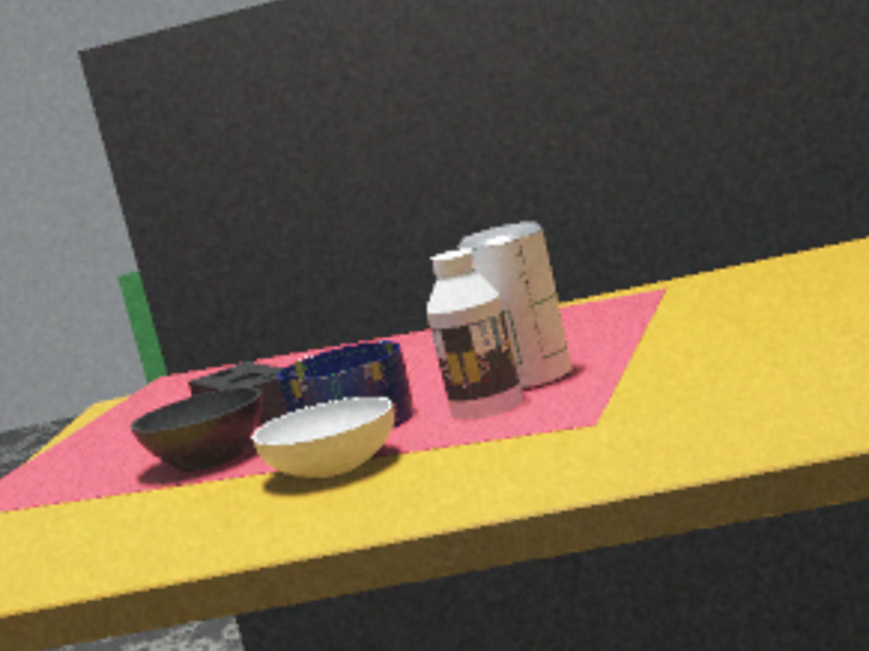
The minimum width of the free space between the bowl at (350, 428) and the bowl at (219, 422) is 1.9in.
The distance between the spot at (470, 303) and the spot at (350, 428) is 5.6in.
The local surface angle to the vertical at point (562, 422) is 89°.
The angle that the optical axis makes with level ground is 11°.
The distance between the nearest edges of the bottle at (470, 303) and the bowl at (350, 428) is 2.2in.
